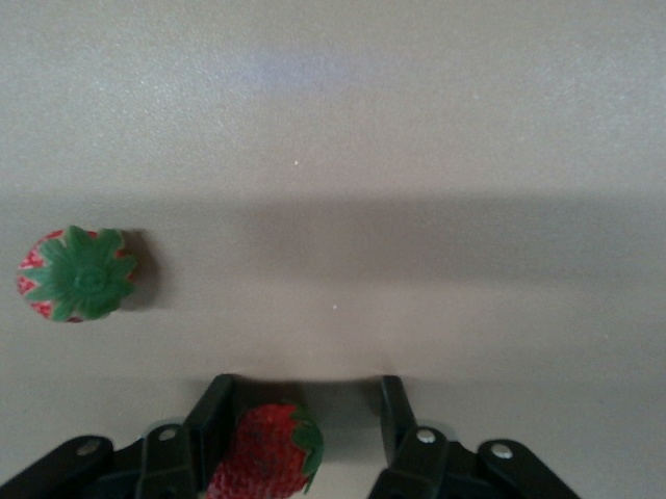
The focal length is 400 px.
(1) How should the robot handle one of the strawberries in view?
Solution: It should close its jaws gently around the sides of the strawberry and avoid squeezing it hard.
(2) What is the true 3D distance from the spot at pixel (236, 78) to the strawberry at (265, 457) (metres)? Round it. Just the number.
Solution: 0.12
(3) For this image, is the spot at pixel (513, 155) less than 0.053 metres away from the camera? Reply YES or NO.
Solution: NO
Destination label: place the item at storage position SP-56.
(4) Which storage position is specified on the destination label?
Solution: The label specifies storage position SP-56.
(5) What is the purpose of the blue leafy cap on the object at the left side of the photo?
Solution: The leafy cap on that object is green rather than blue, and it resembles the top of a strawberry.
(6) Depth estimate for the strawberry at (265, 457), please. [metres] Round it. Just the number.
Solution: 0.13
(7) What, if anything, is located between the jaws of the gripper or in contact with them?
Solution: A red strawberry, against the left jaw
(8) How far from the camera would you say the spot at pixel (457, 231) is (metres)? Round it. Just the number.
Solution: 0.14
